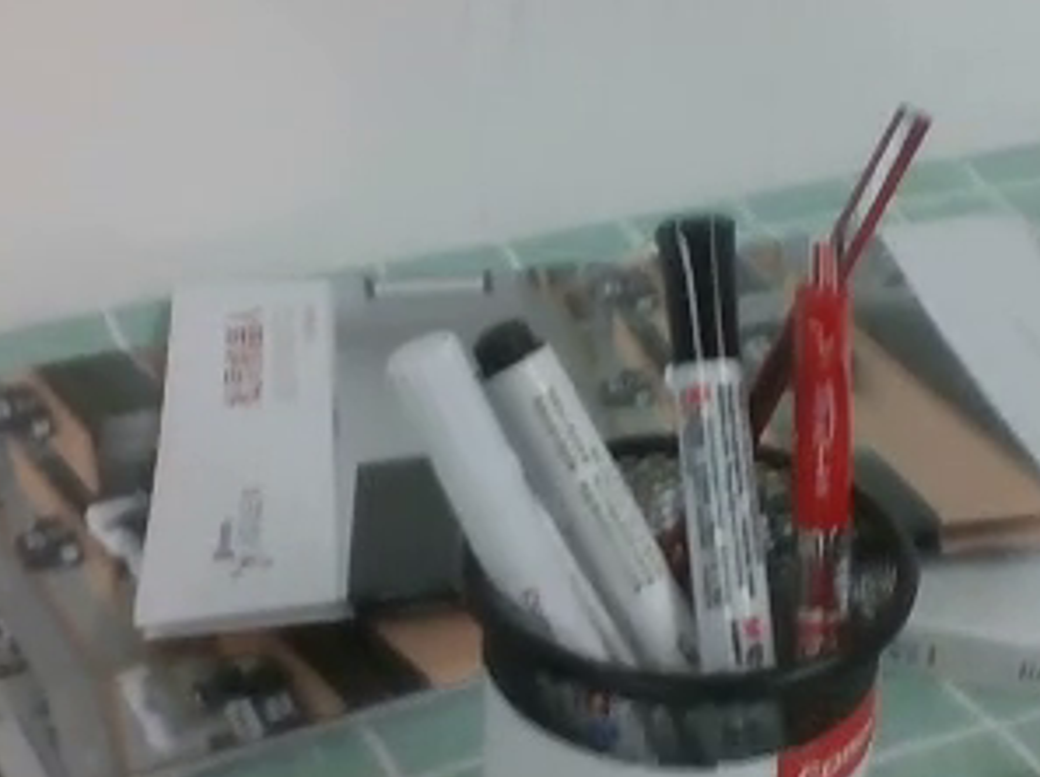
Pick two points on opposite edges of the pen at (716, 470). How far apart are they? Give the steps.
Real size: about 8.9 cm
Opposite edges: (691, 217), (736, 666)
Apparent size = sqrt((736 - 691)^2 + (666 - 217)^2) = 451 px
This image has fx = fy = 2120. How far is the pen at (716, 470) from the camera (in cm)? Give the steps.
Depth = focal length * real size / apparent size = 2120 * 8.9 / 451 = 41.8 cm
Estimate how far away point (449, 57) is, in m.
0.71
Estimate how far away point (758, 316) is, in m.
0.68
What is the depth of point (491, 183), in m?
0.74
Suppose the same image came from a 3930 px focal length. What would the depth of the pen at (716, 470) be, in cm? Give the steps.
Depth = focal length * real size / apparent size = 3930 * 8.9 / 451 = 77.6 cm
